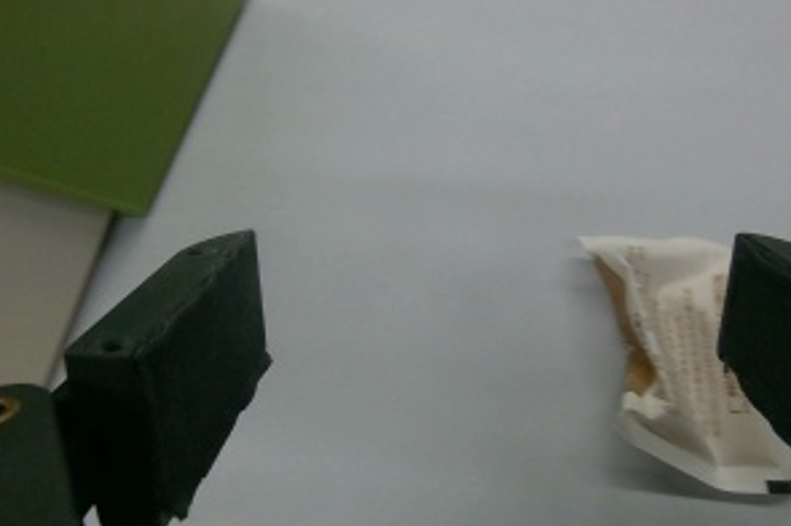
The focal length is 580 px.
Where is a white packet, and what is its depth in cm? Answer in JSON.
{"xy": [693, 419], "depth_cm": 13.4}
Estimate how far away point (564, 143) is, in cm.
19.2
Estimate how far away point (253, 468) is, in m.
0.142
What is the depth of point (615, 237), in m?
0.168
